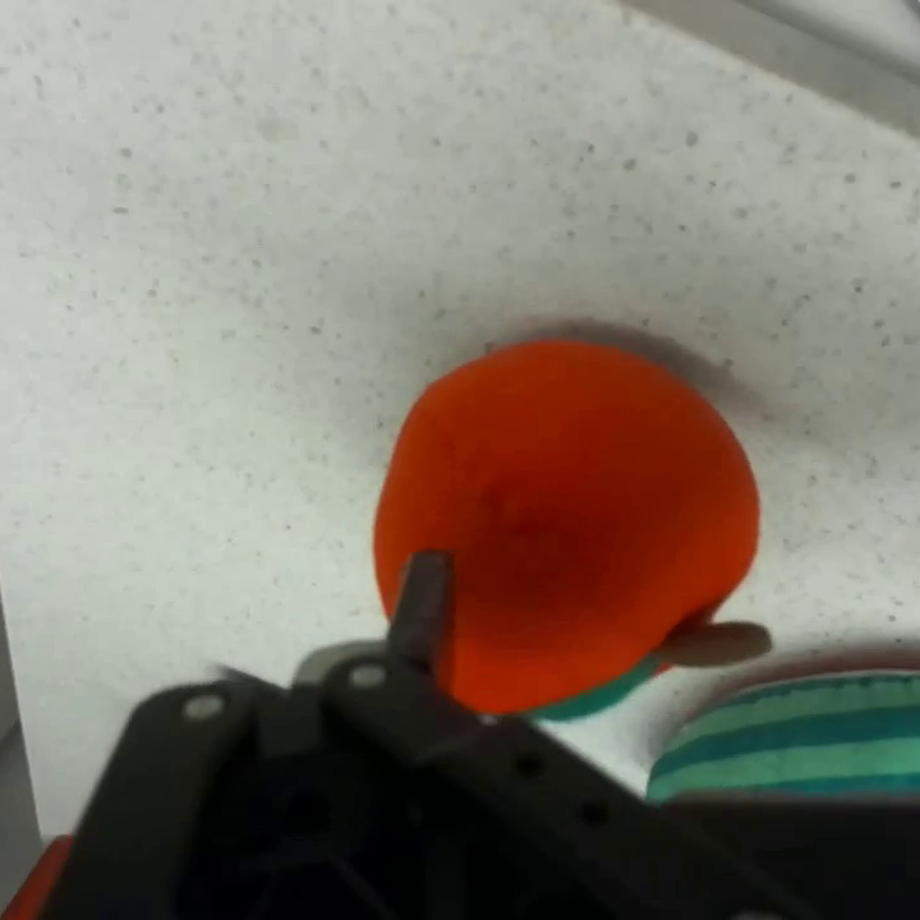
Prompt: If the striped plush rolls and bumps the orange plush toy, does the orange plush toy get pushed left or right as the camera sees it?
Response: left

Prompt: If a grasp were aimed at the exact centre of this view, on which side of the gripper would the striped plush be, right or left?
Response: right

